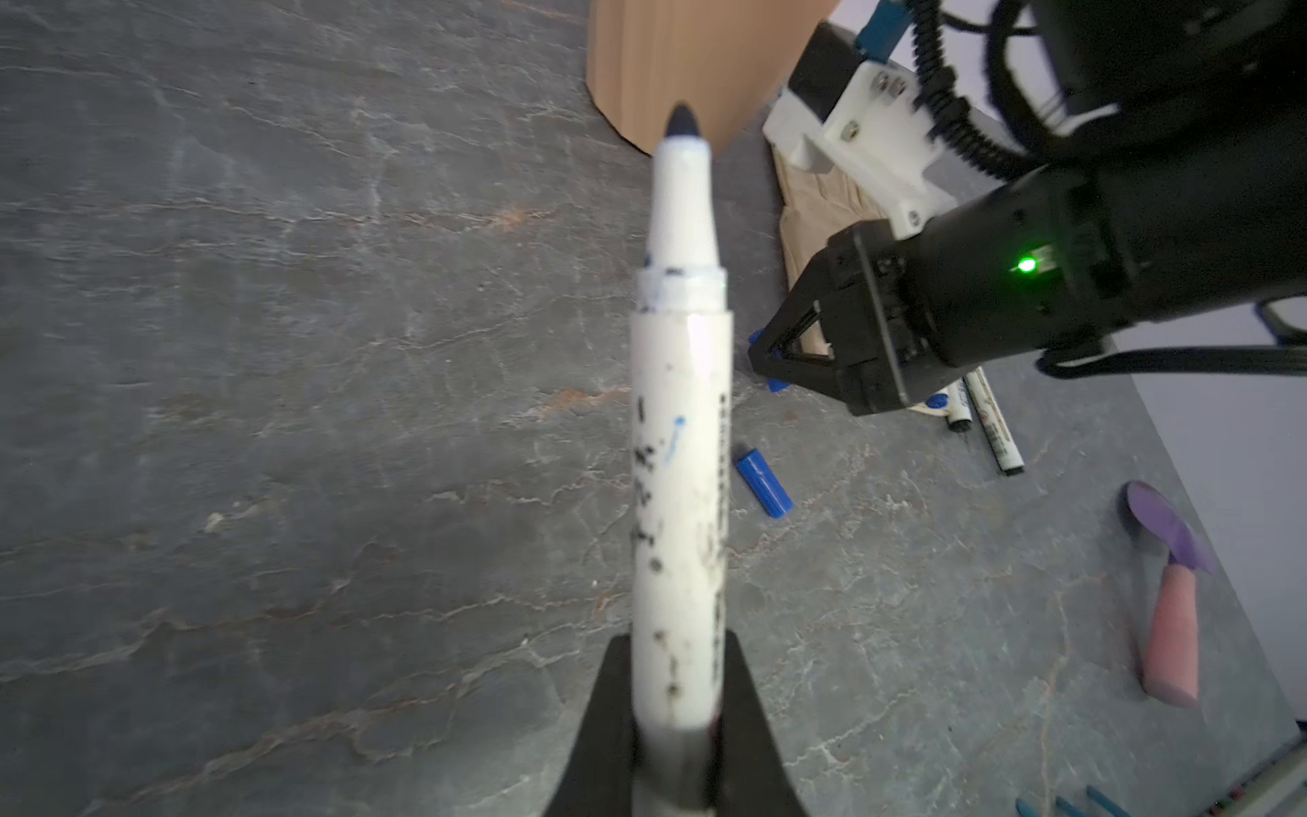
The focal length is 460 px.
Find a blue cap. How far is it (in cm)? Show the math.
Pixel: (751, 466)
Edges: (745, 456), (784, 515)
Size in pixels = √((784 − 745)² + (515 − 456)²) = 71 px
Real size ≈ 3.5 cm
Depth = focal length × real size ÷ size in pixels = 460 × 3.5 ÷ 71 = 22.7 cm
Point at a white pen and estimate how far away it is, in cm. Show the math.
Pixel: (683, 318)
Edges: (632, 459), (728, 459)
Size in pixels = 728 − 632 = 96 px
Real size ≈ 1.2 cm
Depth = focal length × real size ÷ size in pixels = 460 × 1.2 ÷ 96 = 5.8 cm
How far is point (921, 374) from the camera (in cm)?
17.9
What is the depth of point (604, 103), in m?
0.29
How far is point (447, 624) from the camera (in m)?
0.17
